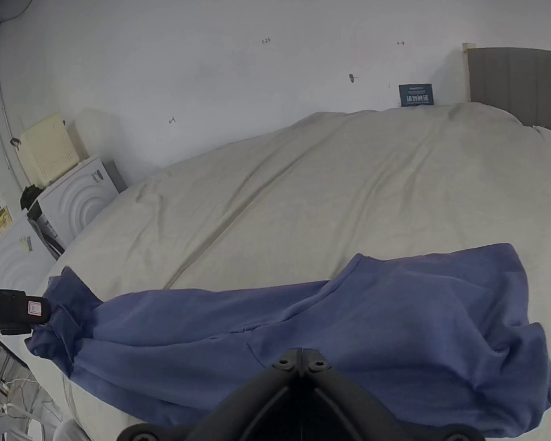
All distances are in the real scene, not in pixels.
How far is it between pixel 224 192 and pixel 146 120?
1.123 m

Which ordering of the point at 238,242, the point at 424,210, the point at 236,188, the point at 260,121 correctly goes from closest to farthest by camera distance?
the point at 424,210 → the point at 238,242 → the point at 236,188 → the point at 260,121

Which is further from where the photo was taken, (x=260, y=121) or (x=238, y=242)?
(x=260, y=121)

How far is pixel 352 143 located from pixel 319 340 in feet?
1.654

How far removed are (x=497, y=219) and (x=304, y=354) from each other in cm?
29.0

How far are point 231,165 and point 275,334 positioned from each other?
1.952 feet

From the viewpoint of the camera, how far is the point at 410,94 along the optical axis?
865mm

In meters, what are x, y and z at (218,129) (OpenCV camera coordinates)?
(-0.316, -0.503, 1.169)

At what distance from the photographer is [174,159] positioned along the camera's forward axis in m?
1.315

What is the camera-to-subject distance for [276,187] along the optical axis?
0.439 m

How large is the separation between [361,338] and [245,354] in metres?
0.088

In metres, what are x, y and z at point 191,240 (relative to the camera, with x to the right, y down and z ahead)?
(-0.147, 0.032, 0.377)

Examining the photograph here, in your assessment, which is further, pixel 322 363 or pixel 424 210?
pixel 424 210

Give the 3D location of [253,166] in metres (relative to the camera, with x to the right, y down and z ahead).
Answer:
(-0.060, -0.142, 0.590)

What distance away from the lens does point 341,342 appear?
124 mm

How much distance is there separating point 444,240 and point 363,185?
167 millimetres

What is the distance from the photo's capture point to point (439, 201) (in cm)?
25.6

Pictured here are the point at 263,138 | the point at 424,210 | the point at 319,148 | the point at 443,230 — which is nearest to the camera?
the point at 443,230

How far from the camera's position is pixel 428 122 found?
20.71 inches

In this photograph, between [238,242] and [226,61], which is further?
[226,61]

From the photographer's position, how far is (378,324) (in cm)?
12.3

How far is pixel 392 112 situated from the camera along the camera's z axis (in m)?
0.782

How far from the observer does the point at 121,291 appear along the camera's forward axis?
1.094 feet
